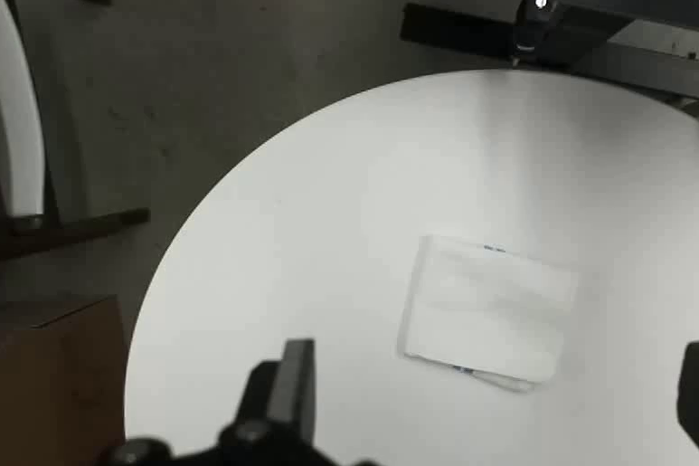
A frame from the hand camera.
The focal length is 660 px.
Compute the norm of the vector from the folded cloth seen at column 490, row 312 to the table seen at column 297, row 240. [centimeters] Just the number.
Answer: 23.6
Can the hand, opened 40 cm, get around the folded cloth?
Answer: Yes.
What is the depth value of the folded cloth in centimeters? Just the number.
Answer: 74.0
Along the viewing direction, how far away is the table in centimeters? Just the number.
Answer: 77.0
